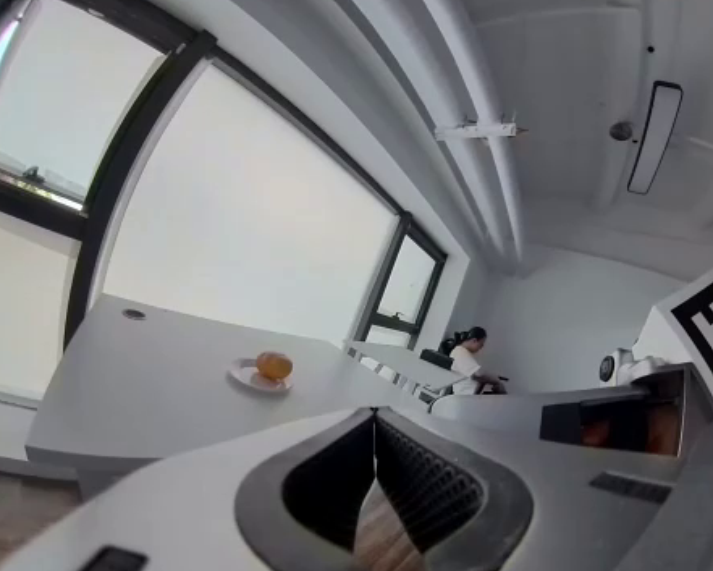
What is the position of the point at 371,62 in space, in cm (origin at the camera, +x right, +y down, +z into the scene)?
(4.8, -101.1, 88.0)

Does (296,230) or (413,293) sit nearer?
(296,230)

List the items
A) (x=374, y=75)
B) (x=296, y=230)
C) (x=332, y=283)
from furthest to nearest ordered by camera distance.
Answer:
(x=332, y=283), (x=296, y=230), (x=374, y=75)

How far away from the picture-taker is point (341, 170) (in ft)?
4.642

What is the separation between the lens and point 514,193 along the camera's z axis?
1.355m

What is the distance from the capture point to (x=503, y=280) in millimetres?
2910

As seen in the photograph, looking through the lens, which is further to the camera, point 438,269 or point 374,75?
point 438,269

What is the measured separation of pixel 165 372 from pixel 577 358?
3.548 metres

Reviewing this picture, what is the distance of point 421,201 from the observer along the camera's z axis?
157.5 centimetres

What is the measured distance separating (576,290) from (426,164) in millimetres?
2583

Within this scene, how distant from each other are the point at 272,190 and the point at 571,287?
335.3 centimetres

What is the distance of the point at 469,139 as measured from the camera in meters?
1.132

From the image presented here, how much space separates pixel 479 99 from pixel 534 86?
151.9 centimetres

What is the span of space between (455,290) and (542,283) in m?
1.375

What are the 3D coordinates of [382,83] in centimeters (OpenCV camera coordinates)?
(11.0, -98.6, 98.7)

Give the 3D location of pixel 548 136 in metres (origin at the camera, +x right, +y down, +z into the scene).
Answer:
(1.968, -1.569, 1.874)

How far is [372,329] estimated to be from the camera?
2045 millimetres

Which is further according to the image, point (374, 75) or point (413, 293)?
point (413, 293)

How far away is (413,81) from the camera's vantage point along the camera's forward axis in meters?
0.880

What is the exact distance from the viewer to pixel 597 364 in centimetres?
203.1

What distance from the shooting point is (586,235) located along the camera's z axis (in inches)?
93.55

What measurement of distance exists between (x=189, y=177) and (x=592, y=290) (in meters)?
3.855

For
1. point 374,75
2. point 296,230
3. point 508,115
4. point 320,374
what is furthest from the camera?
point 508,115
